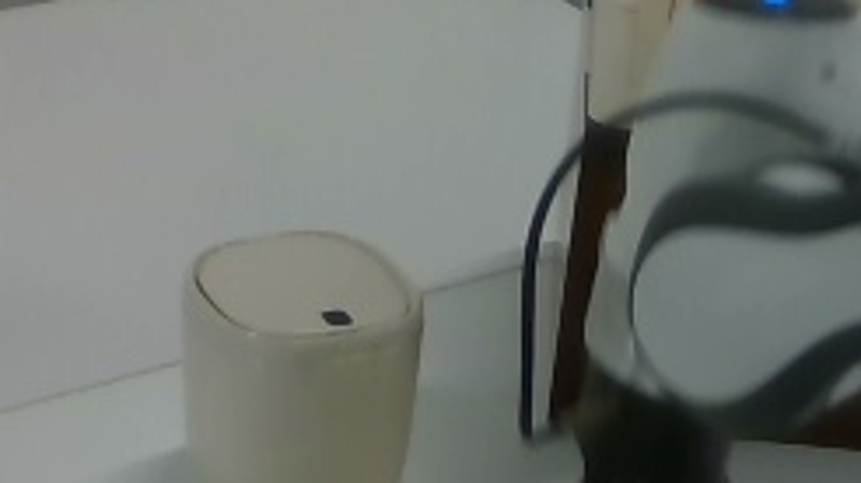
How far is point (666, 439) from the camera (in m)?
0.96
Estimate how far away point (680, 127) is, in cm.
87.4
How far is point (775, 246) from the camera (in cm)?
76.2
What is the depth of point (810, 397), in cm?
78.0
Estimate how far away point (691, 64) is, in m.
0.86
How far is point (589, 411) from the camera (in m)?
0.97
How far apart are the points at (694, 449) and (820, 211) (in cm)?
22.8
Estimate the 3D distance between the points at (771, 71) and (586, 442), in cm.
20.7
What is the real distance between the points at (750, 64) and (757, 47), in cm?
0.8
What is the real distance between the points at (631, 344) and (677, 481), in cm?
7.5
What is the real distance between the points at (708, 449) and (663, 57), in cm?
18.5
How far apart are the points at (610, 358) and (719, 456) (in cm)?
7.5
